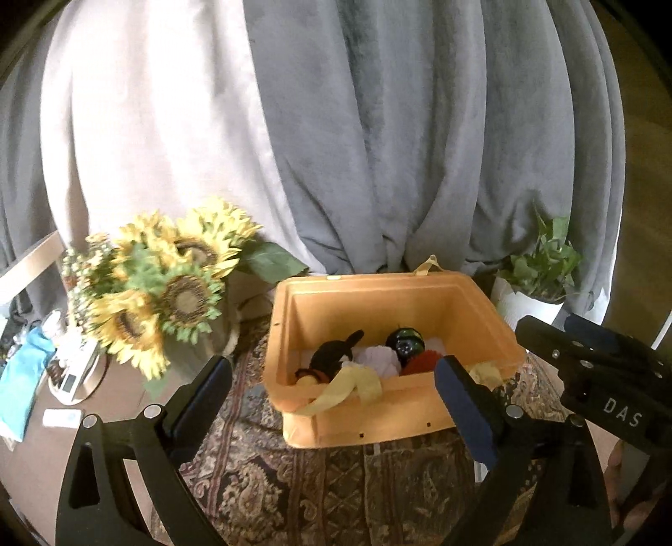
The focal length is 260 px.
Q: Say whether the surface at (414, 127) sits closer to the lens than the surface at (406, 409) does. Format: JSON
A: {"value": false}
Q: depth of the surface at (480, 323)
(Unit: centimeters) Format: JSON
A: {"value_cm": 31.4}
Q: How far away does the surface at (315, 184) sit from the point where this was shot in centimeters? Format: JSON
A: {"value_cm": 37.2}
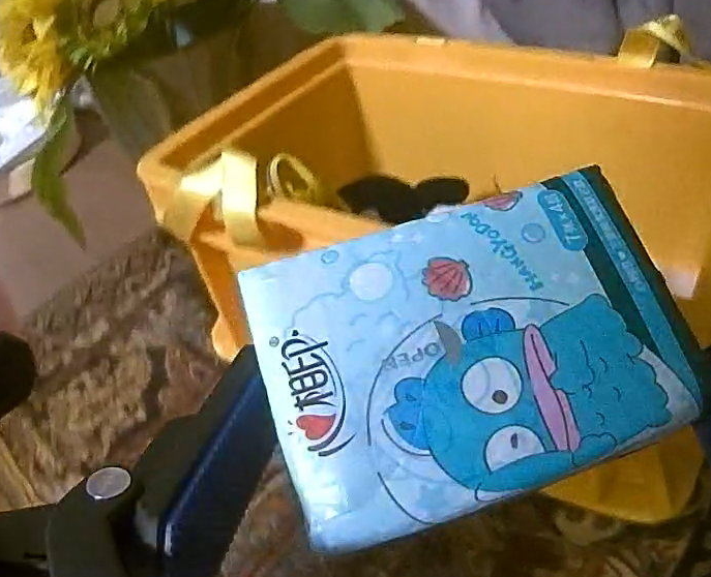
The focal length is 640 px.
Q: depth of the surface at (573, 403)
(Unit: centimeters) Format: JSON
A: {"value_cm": 9.5}
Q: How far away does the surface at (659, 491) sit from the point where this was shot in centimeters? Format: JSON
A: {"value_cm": 25.6}
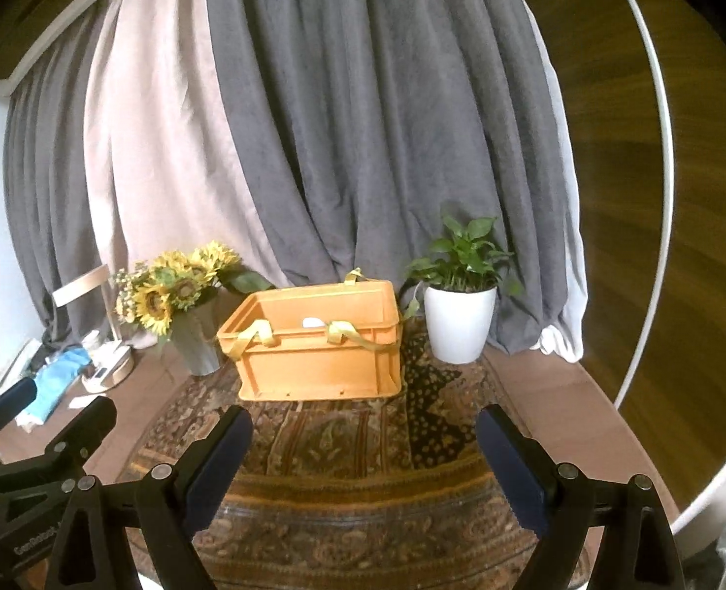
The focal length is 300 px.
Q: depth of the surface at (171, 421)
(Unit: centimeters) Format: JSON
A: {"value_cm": 45.2}
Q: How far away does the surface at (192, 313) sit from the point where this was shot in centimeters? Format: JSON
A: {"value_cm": 52.2}
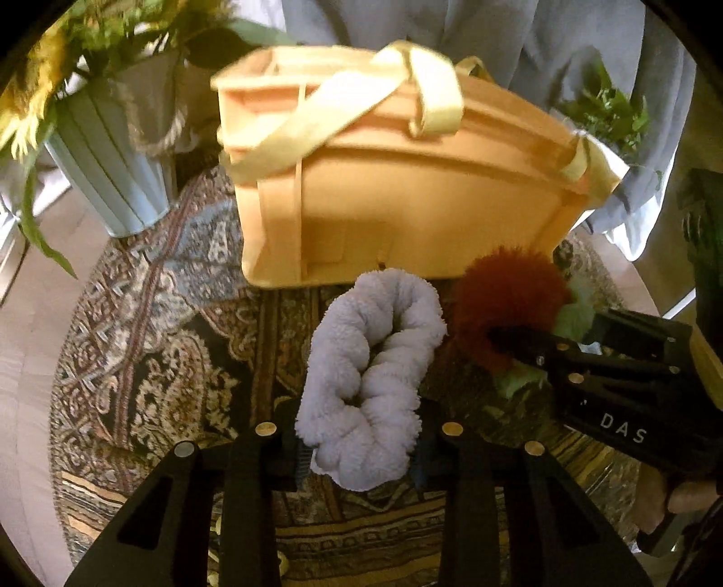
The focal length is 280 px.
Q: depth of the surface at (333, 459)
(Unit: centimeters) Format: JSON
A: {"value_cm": 7.1}
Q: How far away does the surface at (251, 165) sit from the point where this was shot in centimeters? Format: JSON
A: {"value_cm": 10.9}
